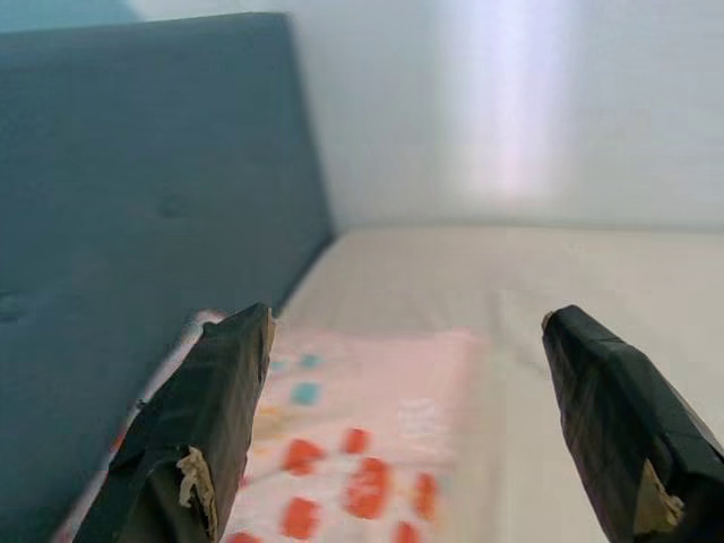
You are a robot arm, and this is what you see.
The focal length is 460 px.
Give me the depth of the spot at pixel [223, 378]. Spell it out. Seventy-seven millimetres.
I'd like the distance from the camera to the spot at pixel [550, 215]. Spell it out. Eight hundred sixty-nine millimetres.
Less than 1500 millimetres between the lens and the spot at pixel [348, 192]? Yes.
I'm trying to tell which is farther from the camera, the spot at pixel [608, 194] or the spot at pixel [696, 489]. The spot at pixel [608, 194].
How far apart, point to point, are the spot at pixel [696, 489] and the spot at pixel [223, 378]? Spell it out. Seventy millimetres.
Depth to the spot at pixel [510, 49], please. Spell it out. Seven hundred sixty-three millimetres.
